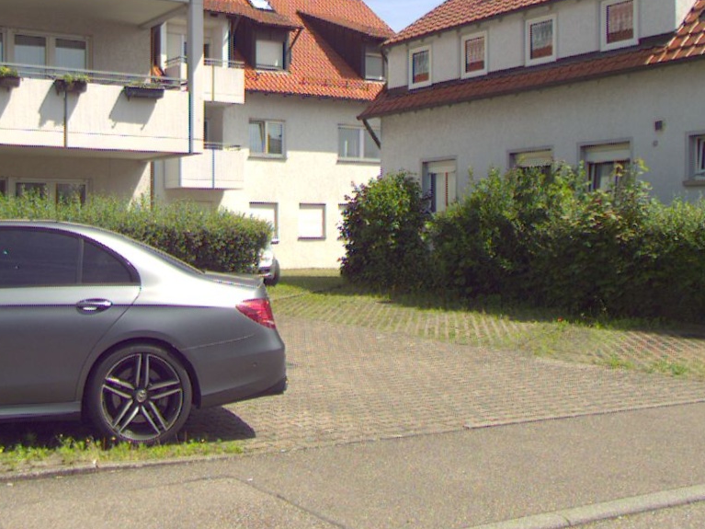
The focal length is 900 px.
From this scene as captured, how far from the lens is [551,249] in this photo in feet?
53.1

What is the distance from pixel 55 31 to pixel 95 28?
853 mm

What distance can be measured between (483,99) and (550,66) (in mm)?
1911

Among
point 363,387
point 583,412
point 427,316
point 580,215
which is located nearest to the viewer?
point 583,412

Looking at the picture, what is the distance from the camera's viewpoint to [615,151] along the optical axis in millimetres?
18848

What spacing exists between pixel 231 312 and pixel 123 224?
8.85 meters

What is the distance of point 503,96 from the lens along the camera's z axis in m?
20.6

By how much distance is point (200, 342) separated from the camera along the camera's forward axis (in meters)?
5.96

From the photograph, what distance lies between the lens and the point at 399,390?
836 cm

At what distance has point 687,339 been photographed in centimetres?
1273

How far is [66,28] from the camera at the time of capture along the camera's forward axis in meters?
17.4

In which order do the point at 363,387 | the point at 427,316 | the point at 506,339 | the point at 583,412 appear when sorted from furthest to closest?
the point at 427,316 → the point at 506,339 → the point at 363,387 → the point at 583,412

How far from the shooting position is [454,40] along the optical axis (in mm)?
21700

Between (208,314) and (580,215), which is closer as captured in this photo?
(208,314)

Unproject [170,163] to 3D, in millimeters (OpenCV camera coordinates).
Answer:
(-5842, -3126, 28617)

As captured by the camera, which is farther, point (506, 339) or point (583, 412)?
point (506, 339)

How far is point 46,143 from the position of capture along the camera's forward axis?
624 inches

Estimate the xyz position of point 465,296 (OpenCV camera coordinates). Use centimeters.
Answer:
(199, 56, 1773)

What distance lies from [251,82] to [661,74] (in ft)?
52.2

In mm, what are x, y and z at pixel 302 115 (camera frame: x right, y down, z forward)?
(-1848, -5175, 32938)

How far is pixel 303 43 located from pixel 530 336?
2478cm

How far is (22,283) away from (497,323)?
30.5 ft

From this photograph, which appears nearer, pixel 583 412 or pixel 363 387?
pixel 583 412
